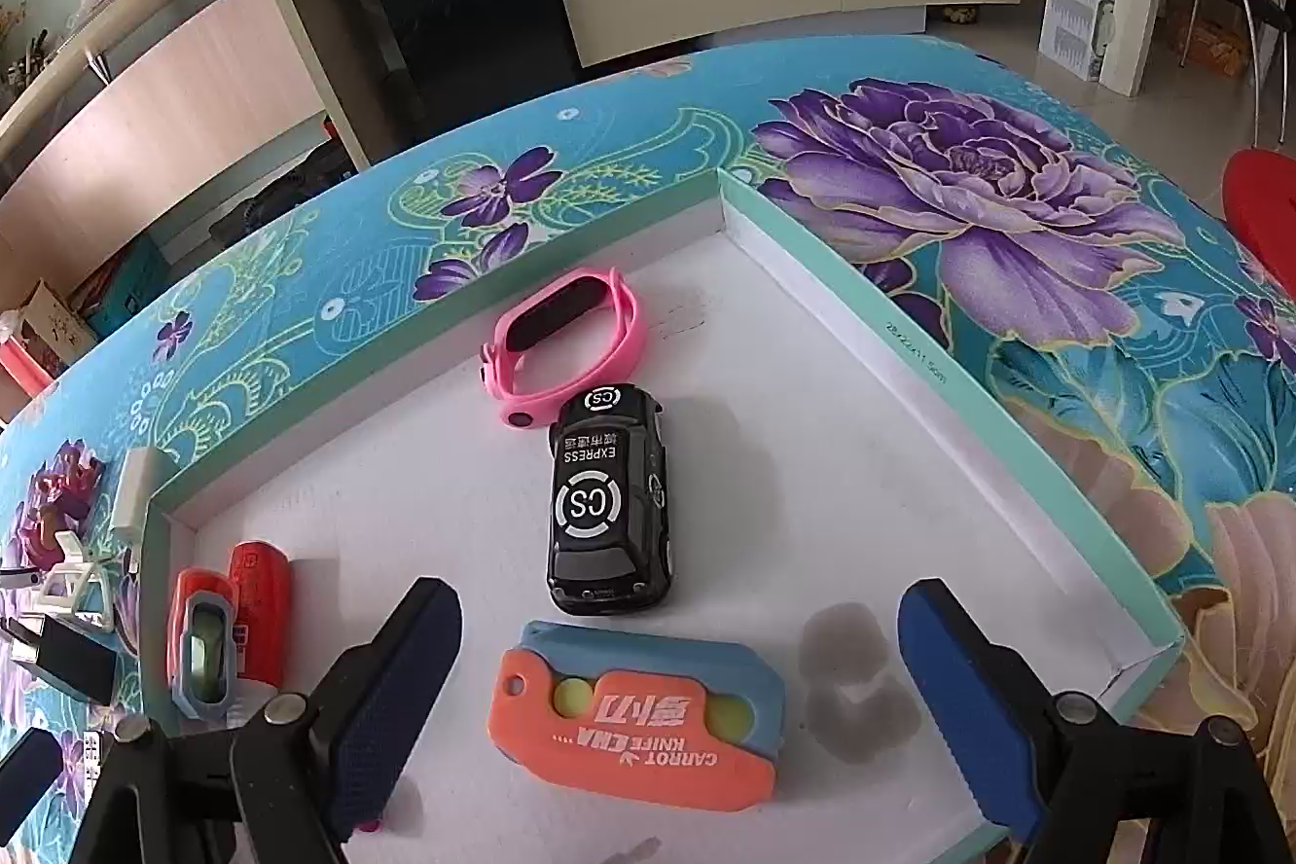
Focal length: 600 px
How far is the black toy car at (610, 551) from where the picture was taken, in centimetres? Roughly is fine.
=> 15 cm.
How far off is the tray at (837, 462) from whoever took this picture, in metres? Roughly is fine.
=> 0.18 m.
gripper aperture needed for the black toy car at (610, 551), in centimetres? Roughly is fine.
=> 3 cm.
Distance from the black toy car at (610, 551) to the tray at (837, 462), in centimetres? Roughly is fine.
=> 8 cm.
